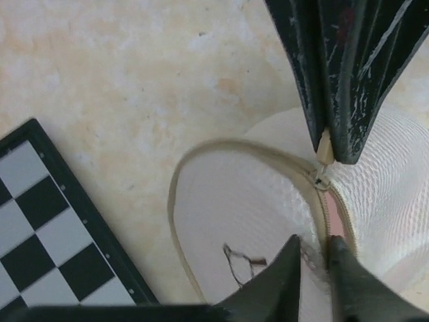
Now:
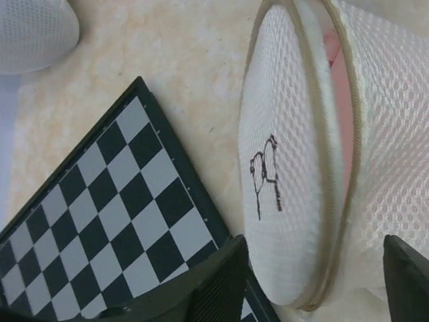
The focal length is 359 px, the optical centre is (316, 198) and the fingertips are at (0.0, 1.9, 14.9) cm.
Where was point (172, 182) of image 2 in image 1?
[84, 249]
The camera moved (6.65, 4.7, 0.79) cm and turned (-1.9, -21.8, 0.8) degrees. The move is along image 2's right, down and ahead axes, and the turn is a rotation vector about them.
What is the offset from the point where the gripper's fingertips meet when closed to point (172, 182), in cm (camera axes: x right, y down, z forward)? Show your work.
In image 1: (84, 249)
Lens distortion: small
With the camera's turn undone = (84, 249) rotated by (1.9, 21.8, -0.8) degrees = (247, 232)
Shift in x = 247 - 172 = 75 px
Pixels from centre = 247 - 316 = -69 px
Depth = (focal length * move right - pixels from centre * move ahead) / shift = (359 * 6.65 - (-69) * 0.79) / 75 = (2387.35 - (-54.51)) / 75 = 2441.86 / 75 = 32.6 cm
Right of the camera = (x - centre x) * depth / focal length = (172 - 316) * 32.6 / 359 = -13.1 cm
Down from the camera = (y - centre y) * depth / focal length = (182 - 198) * 32.6 / 359 = -1.5 cm
Offset = (right, down, depth) - fingertips = (-13.1, -1.5, 32.6) - (0.0, 1.9, 14.9) = (-13.1, -3.4, 17.7) cm
Between the fingers? no
